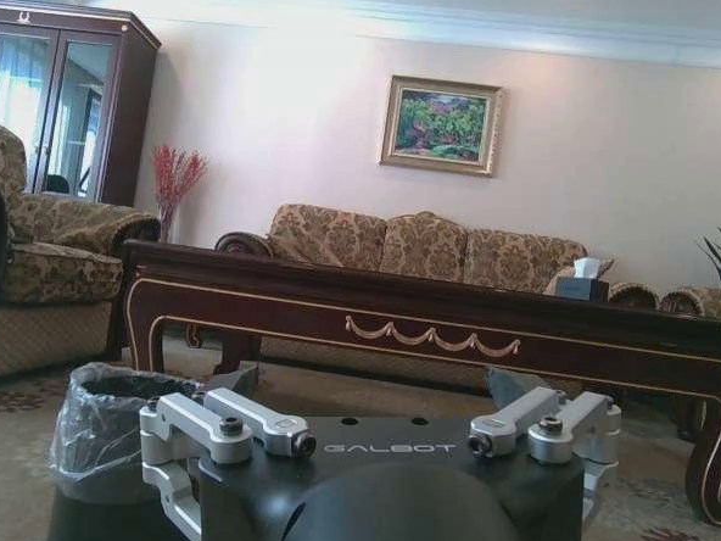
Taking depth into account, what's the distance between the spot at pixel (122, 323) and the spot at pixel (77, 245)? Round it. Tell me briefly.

Approximately 0.4 m.

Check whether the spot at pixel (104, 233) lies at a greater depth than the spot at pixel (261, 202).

nope

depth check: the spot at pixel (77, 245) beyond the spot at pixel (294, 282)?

yep

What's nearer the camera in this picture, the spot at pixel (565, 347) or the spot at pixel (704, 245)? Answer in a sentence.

The spot at pixel (565, 347) is in front.

